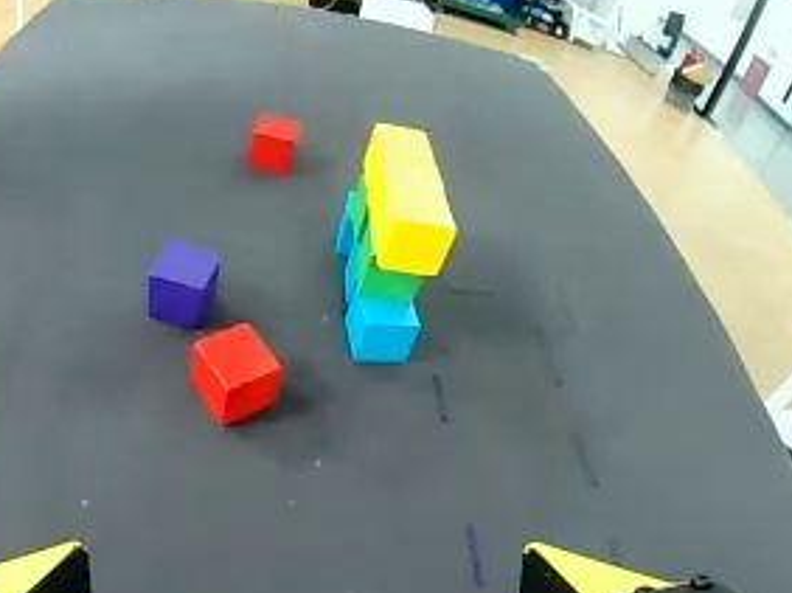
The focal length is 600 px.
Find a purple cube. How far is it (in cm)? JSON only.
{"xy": [181, 282], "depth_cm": 28.8}
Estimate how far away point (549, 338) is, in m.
0.367
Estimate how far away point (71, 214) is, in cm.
35.0
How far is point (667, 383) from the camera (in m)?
0.365
